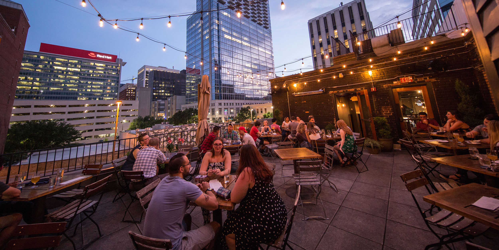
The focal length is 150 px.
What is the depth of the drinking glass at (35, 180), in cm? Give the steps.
Edges: (37, 173), (32, 188)
Actual span ~ 29.0 cm
Span in the image = sqrt((37 - 32)**2 + (188 - 173)**2) = 16 px
Depth = focal length * actual span / span in the image = 150 * 29.0 / 16 = 271.9 cm
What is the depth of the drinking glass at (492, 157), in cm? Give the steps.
Edges: (490, 149), (493, 164)
Actual span ~ 24.6 cm
Span in the image = sqrt((493 - 490)**2 + (164 - 149)**2) = 15 px
Depth = focal length * actual span / span in the image = 150 * 24.6 / 15 = 246.0 cm
